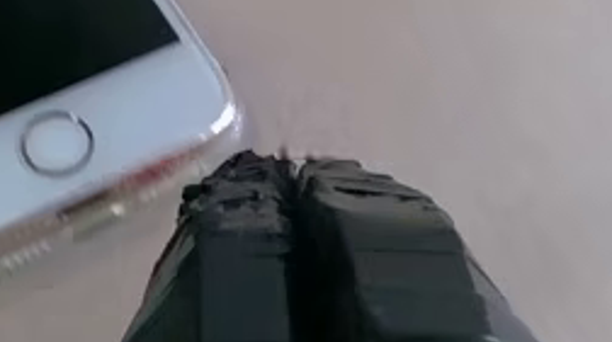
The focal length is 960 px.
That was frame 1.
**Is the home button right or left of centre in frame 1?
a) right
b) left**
b)

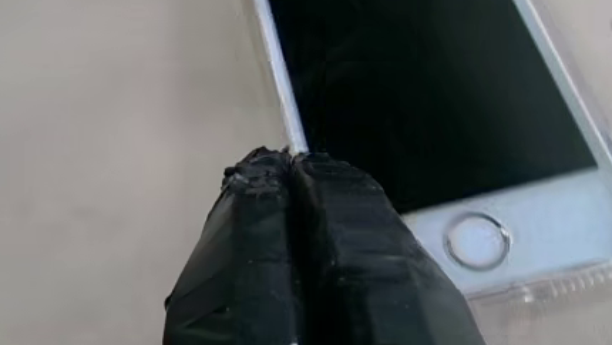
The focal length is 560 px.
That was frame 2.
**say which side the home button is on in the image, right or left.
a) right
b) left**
a)

